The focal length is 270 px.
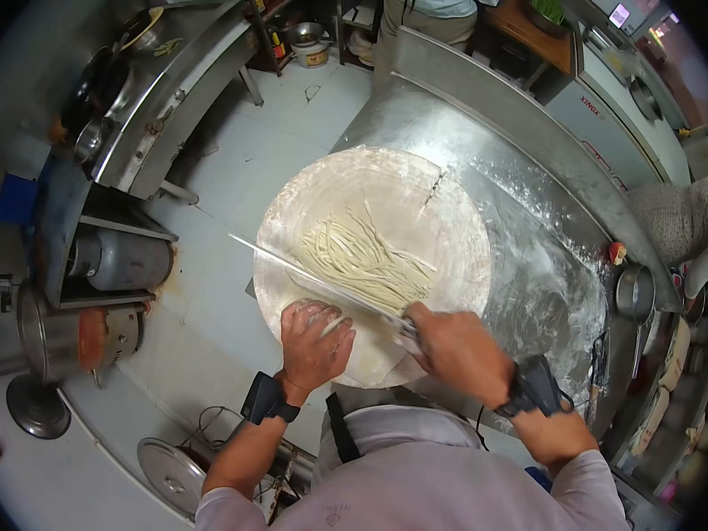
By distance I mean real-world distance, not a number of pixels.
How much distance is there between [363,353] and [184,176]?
4.993ft

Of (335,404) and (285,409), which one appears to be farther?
(335,404)

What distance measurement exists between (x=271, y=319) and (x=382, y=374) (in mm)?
190

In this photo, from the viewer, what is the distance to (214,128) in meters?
1.334

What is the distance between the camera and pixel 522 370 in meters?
0.213

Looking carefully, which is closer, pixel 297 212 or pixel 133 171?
pixel 297 212

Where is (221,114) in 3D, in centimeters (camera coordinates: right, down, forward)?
(-80.1, -93.3, 133.7)

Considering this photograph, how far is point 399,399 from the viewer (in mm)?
499

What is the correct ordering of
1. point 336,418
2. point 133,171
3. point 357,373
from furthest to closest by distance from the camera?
point 133,171, point 336,418, point 357,373

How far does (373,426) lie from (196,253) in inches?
52.18

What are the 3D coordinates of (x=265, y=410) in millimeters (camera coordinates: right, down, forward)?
(-114, 187, 302)

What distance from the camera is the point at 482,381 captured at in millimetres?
239

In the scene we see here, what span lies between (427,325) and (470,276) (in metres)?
0.186

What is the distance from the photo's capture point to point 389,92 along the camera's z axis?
1.719 ft

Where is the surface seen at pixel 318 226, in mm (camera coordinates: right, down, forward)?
(-52, -58, 399)

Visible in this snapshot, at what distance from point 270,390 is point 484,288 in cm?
35.4

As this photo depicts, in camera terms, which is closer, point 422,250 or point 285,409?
point 285,409

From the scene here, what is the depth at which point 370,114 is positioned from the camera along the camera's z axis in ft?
1.711

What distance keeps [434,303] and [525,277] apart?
0.893 ft

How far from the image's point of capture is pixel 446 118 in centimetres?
52.4

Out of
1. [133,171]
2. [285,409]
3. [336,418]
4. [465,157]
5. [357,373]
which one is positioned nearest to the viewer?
[285,409]

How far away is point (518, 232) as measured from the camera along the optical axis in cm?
51.0

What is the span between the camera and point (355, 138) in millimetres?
517
